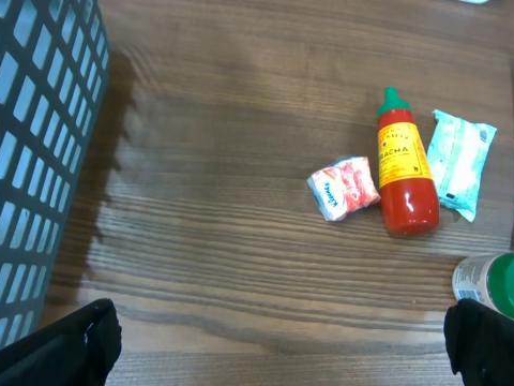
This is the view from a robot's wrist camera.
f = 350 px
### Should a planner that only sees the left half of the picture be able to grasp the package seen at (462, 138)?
no

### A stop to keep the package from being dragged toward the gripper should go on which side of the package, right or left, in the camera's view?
left

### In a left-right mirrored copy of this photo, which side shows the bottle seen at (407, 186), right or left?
left

